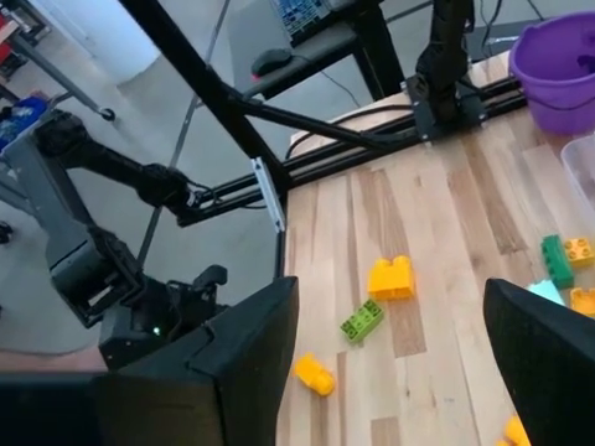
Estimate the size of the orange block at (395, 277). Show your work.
Real size ≈ 7.0 cm
Opposite edges: (368, 280), (413, 276)
Size in pixels = √((413 - 368)² + (280 - 276)²) = 45 px
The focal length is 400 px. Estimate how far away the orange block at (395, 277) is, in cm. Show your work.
Depth = focal length × real size / size in pixels = 400 × 7.0 / 45 = 62.2 cm
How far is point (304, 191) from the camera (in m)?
0.842
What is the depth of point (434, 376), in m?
0.524
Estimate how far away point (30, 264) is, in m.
2.875
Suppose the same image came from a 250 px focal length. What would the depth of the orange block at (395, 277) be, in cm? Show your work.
Depth = focal length × real size / size in pixels = 250 × 7.0 / 45 = 38.9 cm
